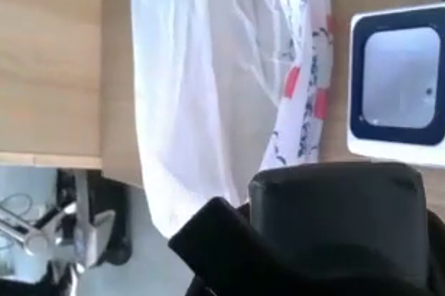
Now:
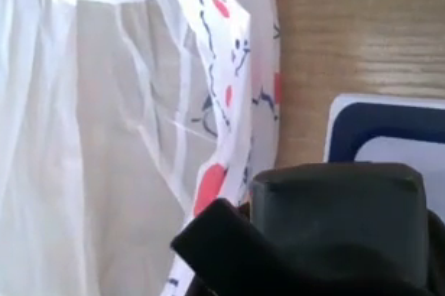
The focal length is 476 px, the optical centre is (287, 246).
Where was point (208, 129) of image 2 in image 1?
[292, 57]
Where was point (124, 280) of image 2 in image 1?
[249, 168]
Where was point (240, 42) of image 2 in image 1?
out of view
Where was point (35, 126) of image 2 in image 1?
[190, 73]
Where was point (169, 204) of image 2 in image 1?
[271, 111]
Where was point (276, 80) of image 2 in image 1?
[328, 18]
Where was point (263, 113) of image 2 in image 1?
[321, 40]
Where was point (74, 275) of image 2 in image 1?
[218, 167]
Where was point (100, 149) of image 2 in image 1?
[228, 86]
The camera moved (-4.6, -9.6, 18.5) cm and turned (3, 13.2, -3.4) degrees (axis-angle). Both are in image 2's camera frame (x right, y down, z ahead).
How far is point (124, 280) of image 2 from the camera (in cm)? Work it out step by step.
Same point in image 1: (249, 168)
Lens distortion: small
With the camera's turn undone = (249, 168) rotated by (-3, -13.2, 3.4) degrees = (140, 185)
Parallax in y = 185 - 280 = -95 px
Pixels from centre = 185 - 246 = -61 px
Depth = (focal length × move down - pixels from centre × move ahead) / parallax = (476 × (-9.6) - (-61) × 18.5) / (-95) = (-4569.6 - (-1128.5)) / (-95) = -3441.1 / (-95) = 36.2 cm
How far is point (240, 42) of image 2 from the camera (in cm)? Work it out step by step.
Same point in image 1: out of view, so can't triangulate
Depth by eye ≈ 21.4 cm
